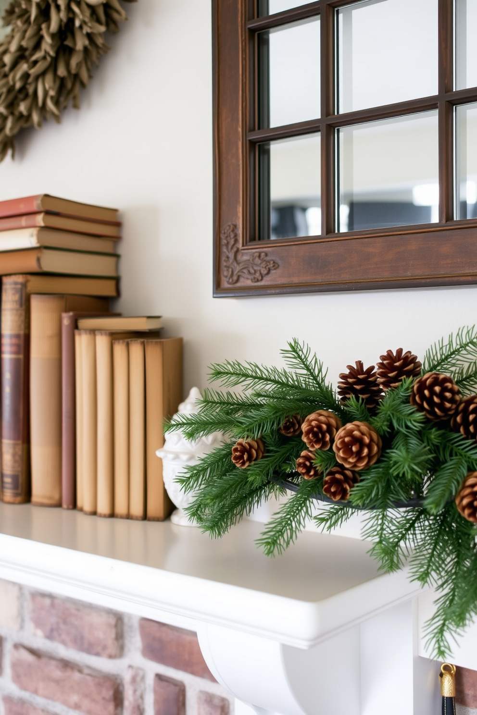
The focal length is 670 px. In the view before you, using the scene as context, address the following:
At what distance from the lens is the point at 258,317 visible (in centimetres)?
84

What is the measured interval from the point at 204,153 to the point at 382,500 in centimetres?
55

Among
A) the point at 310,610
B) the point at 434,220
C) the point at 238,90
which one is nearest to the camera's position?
the point at 310,610

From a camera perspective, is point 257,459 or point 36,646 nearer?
point 257,459

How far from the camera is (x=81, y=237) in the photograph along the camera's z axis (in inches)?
36.4

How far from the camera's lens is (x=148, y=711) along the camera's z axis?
94 centimetres

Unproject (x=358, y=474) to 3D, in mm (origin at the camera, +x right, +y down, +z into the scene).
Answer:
(98, 96, 549)

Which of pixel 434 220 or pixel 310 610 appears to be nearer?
pixel 310 610

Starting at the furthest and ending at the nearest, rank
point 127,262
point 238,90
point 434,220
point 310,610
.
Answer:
point 127,262, point 238,90, point 434,220, point 310,610

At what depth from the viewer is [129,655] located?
0.96 meters

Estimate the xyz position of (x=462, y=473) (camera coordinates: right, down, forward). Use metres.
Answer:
(0.17, 0.09, 0.51)

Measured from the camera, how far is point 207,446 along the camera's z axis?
0.77 metres

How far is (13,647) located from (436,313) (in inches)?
33.9

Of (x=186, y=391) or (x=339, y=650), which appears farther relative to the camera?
(x=186, y=391)

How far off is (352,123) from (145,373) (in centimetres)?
37

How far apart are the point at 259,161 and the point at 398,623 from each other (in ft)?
1.85

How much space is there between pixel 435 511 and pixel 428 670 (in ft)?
1.13

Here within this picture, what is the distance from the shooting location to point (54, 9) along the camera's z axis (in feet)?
3.12

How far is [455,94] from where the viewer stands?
672 mm

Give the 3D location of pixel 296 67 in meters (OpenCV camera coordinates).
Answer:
(0.07, -0.35, 0.80)

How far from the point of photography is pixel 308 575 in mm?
610

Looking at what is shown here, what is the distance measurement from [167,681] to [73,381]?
1.42ft

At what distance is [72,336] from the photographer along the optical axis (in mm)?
870
